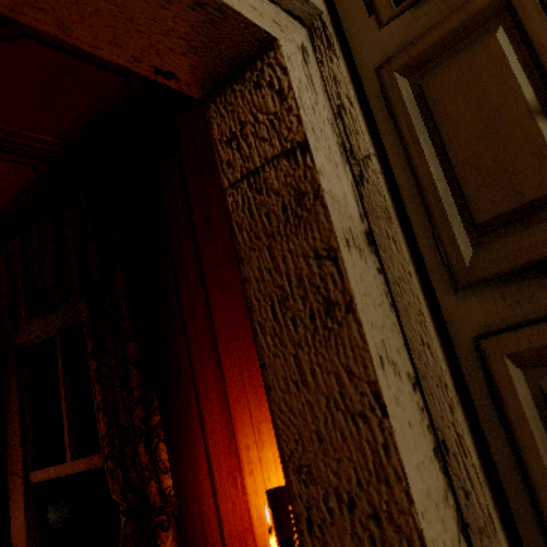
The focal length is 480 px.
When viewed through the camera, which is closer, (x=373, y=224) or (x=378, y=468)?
(x=378, y=468)

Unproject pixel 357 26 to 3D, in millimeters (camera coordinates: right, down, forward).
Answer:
(182, -531, 973)

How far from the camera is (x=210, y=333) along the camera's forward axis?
1943mm

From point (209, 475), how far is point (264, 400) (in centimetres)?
41

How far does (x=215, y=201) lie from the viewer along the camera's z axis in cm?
196

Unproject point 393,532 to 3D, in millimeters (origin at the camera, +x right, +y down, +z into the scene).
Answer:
(173, 362, 702)

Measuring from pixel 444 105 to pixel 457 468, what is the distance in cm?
62

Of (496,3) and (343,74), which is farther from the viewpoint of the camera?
(343,74)

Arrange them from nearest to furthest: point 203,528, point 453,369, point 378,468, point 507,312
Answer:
point 378,468 → point 507,312 → point 453,369 → point 203,528

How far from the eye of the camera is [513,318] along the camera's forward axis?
2.51ft

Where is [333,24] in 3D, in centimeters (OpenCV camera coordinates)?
(14, -56, 103)

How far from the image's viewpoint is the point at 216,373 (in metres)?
1.91

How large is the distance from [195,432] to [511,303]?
1.50 metres

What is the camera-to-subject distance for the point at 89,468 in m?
2.44

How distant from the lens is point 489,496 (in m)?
0.78

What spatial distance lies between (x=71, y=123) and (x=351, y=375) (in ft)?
6.72

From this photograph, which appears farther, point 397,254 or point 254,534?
point 254,534

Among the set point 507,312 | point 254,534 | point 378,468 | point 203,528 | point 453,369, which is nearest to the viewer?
point 378,468

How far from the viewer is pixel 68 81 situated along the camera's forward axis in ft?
6.56

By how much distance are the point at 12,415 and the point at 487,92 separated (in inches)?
118

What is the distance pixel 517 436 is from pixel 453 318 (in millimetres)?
204

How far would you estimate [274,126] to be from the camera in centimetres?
88

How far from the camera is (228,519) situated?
1835 mm
